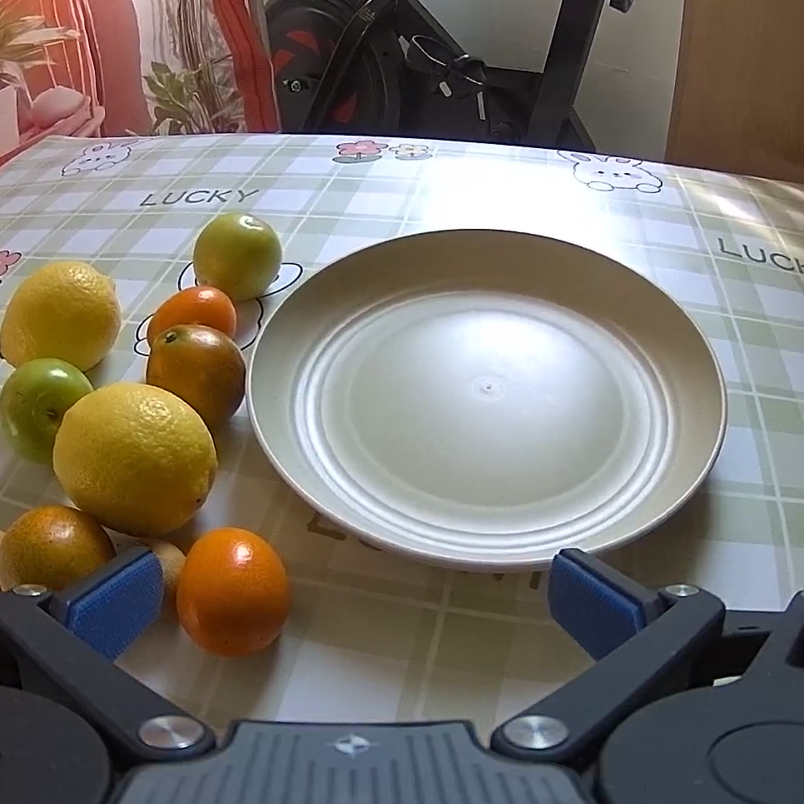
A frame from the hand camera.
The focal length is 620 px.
To reach the plate at (647, 318), which way would the orange at (233, 588) need to slide across the image, right or left? right
The plate at (647, 318) is fixed in place; which horizontal direction should the big lemon be shifted to reach it? right
Camera-relative depth: does the orange at (233, 588) move closer or farther to get to the plate at (647, 318)? farther
With the plate at (647, 318) as the reference, is the orange at (233, 588) down or up on screen? down
Compared with 20 millimeters, is the orange at (233, 588) wider? Yes.
Which way does the orange at (233, 588) have to go in the picture to reach the big lemon? Up or down? up
